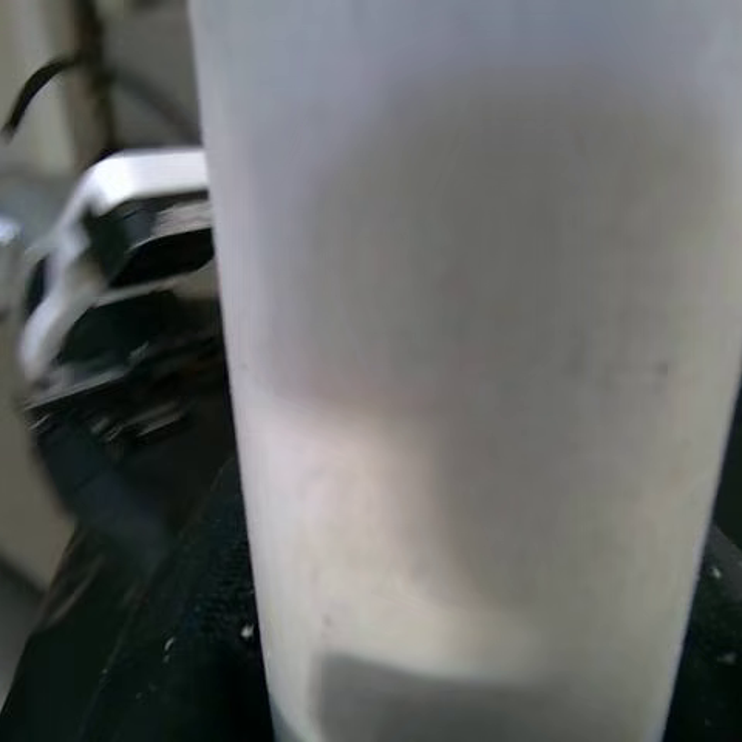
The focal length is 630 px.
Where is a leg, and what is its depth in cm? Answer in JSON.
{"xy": [496, 385], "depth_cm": 5.2}
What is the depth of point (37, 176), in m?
0.26
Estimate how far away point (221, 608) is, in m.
0.06
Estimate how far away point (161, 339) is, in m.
0.22
